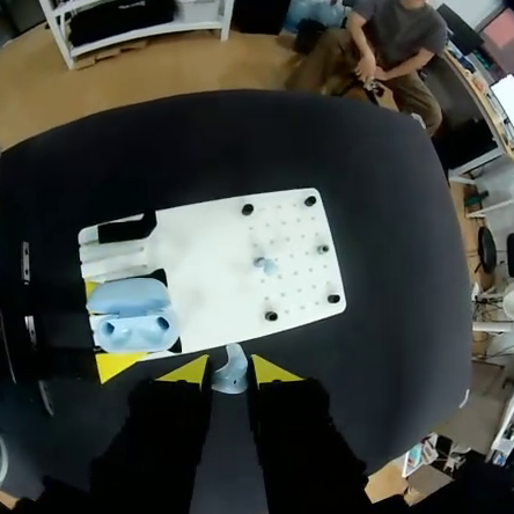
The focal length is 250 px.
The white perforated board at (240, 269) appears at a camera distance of 27 centimetres.
